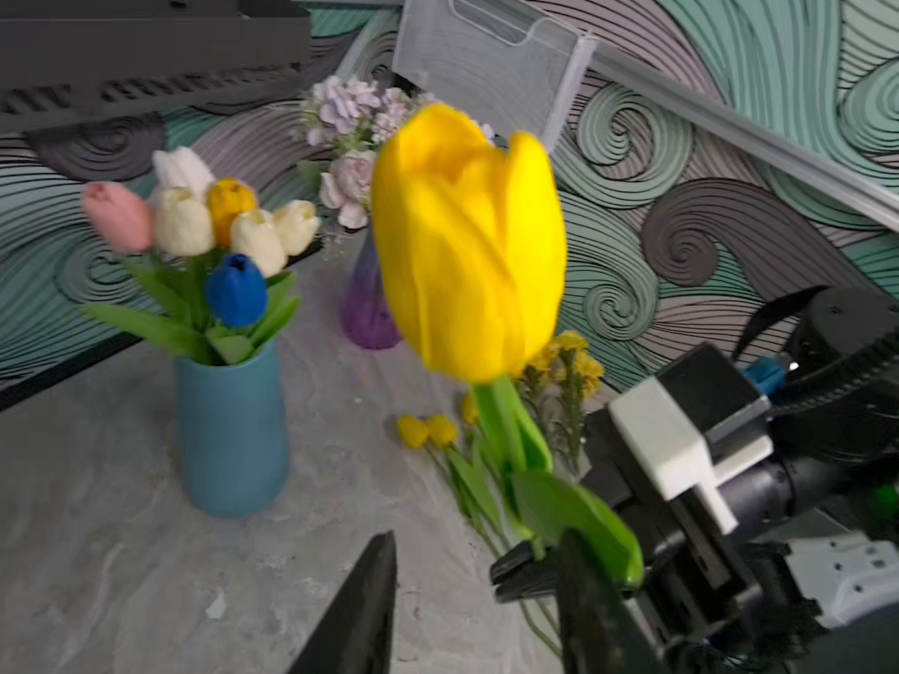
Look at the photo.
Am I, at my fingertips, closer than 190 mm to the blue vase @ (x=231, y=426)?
nope
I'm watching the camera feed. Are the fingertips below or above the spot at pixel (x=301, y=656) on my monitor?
above
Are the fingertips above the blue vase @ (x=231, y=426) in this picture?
nope
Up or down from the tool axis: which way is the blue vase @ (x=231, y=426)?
down
